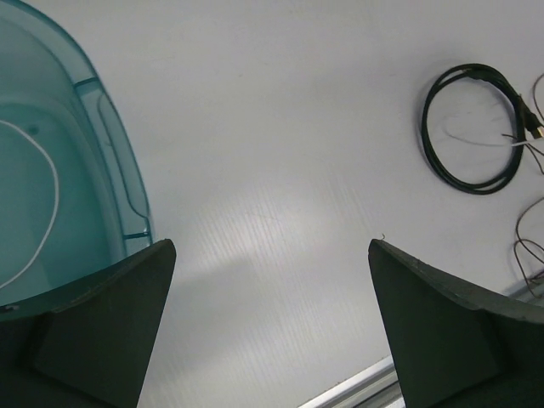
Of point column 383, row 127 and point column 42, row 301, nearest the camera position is point column 42, row 301.
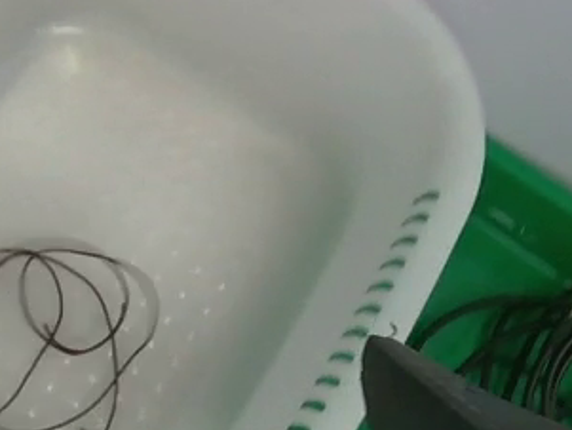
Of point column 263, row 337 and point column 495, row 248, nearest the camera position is point column 263, row 337.
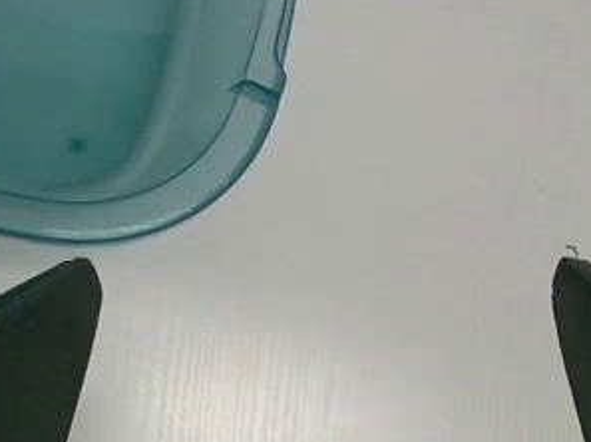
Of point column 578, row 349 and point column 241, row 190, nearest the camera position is point column 578, row 349.
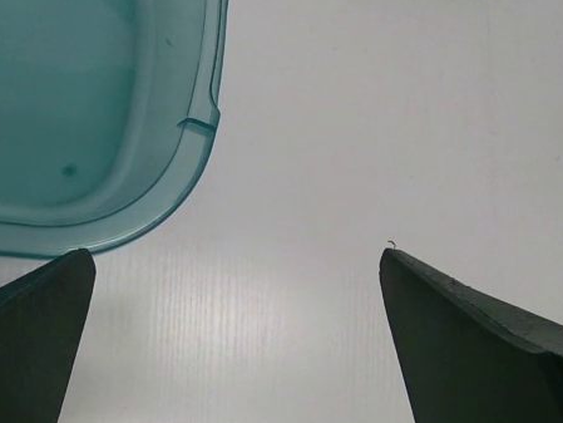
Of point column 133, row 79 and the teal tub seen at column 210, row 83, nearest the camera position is the teal tub seen at column 210, row 83.
